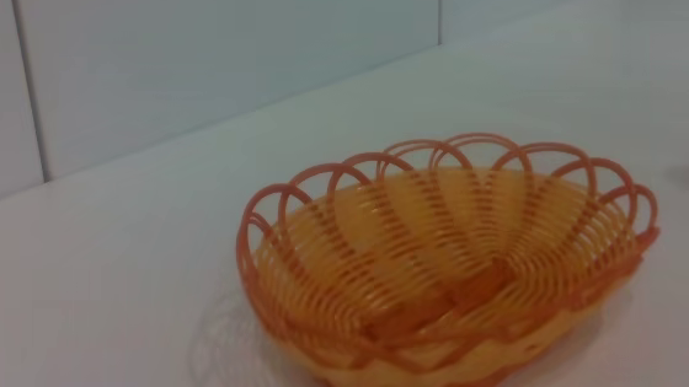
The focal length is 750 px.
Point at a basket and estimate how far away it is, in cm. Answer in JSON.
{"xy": [443, 254], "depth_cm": 33.1}
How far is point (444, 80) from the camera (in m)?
0.600
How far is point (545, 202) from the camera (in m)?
0.343
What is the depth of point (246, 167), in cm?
46.7
